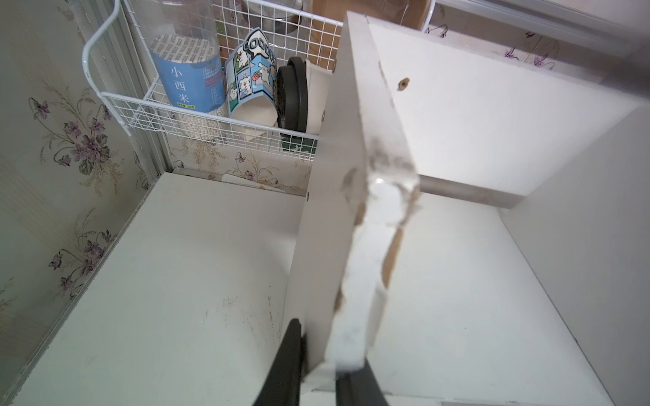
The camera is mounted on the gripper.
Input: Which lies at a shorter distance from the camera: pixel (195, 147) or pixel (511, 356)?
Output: Pixel (511, 356)
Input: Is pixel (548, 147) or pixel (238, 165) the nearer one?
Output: Pixel (548, 147)
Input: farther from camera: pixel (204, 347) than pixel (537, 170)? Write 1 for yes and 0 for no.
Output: 1
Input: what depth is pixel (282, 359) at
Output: About 6 centimeters
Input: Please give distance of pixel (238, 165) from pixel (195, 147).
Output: About 9 centimeters
